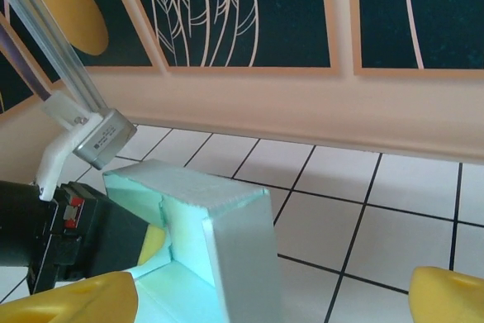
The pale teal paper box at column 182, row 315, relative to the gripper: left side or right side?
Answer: Left.
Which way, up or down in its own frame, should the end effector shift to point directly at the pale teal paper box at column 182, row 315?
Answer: Down.
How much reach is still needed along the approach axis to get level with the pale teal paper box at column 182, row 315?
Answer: 9.4 centimetres.
